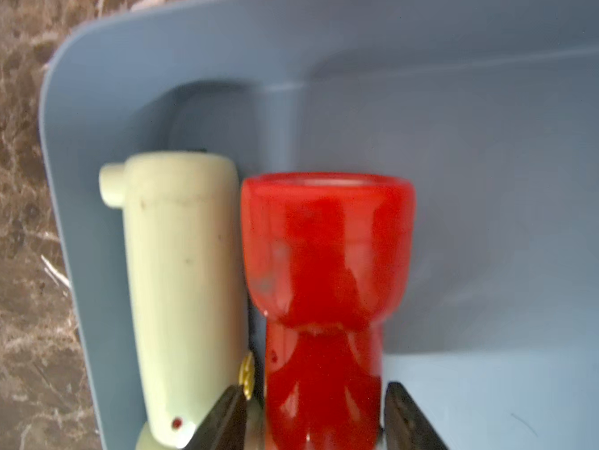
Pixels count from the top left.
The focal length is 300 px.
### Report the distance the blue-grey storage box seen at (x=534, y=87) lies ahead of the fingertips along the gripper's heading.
30 mm

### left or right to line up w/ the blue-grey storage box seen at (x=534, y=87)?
right

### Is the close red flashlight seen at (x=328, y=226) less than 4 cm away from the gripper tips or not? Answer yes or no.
no

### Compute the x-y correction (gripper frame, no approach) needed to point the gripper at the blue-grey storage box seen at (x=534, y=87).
61 mm right; 84 mm up

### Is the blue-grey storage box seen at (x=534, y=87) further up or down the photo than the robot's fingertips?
up

